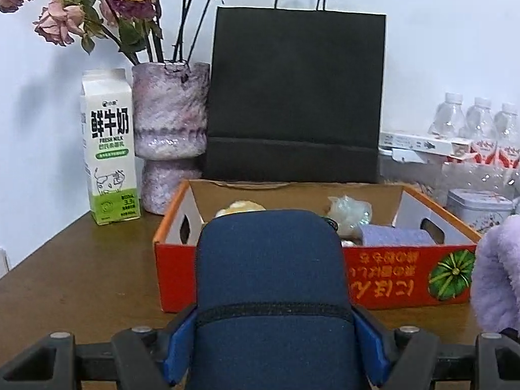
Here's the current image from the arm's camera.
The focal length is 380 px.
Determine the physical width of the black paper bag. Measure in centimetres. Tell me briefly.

It measures about 25.5 centimeters.

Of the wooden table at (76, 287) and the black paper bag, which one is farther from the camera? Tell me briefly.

The black paper bag, by depth.

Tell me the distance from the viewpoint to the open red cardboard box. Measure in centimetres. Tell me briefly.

The depth is 34.9 centimeters.

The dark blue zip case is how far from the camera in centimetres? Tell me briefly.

13.9 centimeters from the camera.

